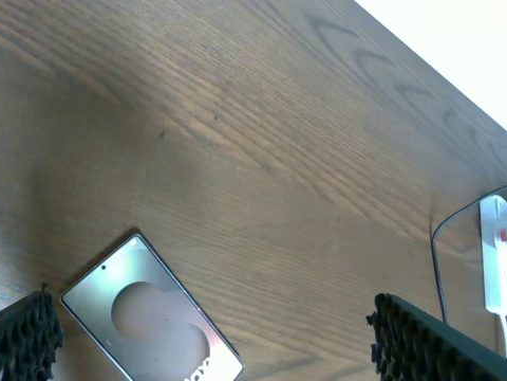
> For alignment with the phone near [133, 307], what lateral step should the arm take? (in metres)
0.08 metres left
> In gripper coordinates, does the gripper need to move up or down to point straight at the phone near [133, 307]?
down
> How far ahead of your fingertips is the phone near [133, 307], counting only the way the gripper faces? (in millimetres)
145 millimetres
